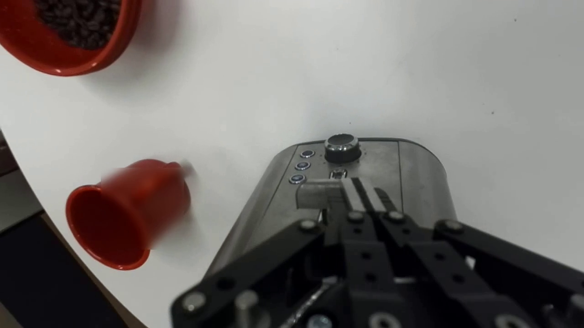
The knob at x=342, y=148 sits 24 centimeters from the camera.
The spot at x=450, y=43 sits 25 centimeters from the camera.
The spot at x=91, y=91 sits 36 centimeters from the camera.
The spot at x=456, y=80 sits 26 centimeters from the camera.
